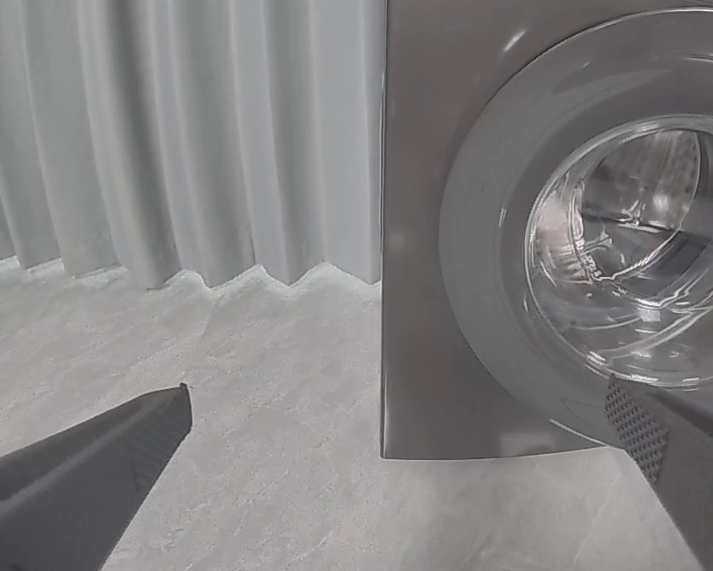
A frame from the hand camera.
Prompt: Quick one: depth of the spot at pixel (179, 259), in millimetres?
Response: around 1168mm

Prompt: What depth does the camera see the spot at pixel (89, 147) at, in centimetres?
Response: around 99.1cm

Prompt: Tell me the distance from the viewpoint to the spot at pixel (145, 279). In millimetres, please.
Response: around 1123mm

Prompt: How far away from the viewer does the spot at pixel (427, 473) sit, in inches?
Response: around 28.7in

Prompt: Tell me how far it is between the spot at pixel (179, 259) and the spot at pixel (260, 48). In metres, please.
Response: around 0.606m

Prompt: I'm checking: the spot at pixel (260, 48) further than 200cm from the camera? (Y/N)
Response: N

